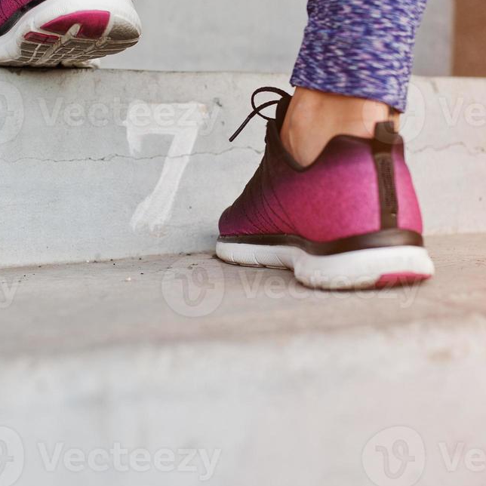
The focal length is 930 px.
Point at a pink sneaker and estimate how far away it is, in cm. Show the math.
Position in the image: (329, 210)
Edges: (240, 195), (420, 231)
Apparent span = √((420 - 240)² + (231 - 195)²) = 184 px
Actual span ≈ 12.7 cm
Depth = focal length × actual span / apparent span = 930 × 12.7 / 184 = 64.2 cm
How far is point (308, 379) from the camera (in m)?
0.532
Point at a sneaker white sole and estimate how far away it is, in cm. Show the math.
Position in the image: (336, 265)
Edges: (215, 254), (433, 272)
Apparent span = √((433 - 215)² + (272 - 254)²) = 219 px
Actual span ≈ 14.9 cm
Depth = focal length × actual span / apparent span = 930 × 14.9 / 219 = 63.3 cm
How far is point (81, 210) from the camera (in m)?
0.817
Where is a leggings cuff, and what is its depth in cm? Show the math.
Position in the image: (355, 66)
Edges: (296, 57), (409, 75)
Apparent span = √((409 - 296)² + (75 - 57)²) = 114 px
Actual span ≈ 7.4 cm
Depth = focal length × actual span / apparent span = 930 × 7.4 / 114 = 60.4 cm
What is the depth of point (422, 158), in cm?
93.8
